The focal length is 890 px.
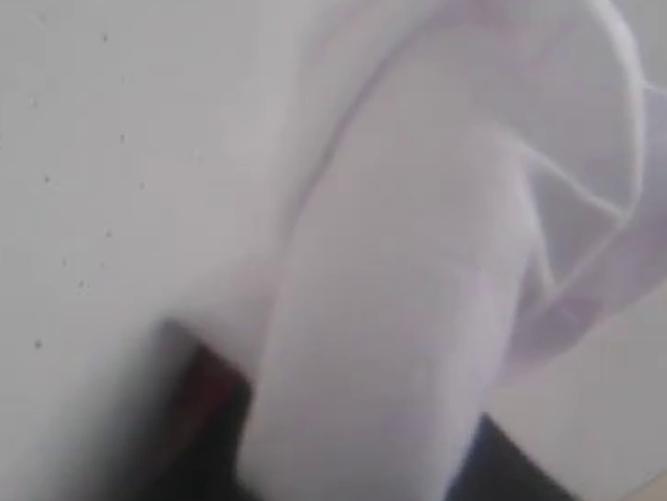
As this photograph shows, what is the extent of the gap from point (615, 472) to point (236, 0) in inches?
22.02

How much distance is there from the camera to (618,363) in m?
0.747

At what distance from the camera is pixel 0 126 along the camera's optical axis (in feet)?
1.342

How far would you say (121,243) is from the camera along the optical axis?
1.509 ft

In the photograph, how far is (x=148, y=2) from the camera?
42.7cm

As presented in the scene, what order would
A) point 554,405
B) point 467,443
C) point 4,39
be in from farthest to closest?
point 554,405 → point 4,39 → point 467,443

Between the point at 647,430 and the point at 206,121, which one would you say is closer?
the point at 206,121

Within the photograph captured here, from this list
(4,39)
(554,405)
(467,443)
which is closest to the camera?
(467,443)

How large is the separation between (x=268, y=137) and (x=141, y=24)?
9.4 cm

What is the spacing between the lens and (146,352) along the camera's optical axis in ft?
1.605

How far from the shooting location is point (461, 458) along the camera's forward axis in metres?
0.083

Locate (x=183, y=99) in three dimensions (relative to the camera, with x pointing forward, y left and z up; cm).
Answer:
(45.3, 7.6, 7.7)

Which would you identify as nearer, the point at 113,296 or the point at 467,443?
the point at 467,443

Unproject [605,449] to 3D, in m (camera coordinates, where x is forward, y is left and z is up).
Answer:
(0.777, -0.233, -0.169)

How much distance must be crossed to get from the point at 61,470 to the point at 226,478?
1.440ft

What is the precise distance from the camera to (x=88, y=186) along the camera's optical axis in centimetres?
44.1

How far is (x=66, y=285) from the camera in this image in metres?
0.452

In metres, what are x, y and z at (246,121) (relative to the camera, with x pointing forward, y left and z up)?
(0.476, 0.046, 0.069)

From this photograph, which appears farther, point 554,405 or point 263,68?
point 554,405

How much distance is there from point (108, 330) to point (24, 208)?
8.1 cm

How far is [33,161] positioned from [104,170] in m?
0.034

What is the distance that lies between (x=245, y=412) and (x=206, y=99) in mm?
384

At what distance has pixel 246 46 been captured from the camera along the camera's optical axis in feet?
1.516
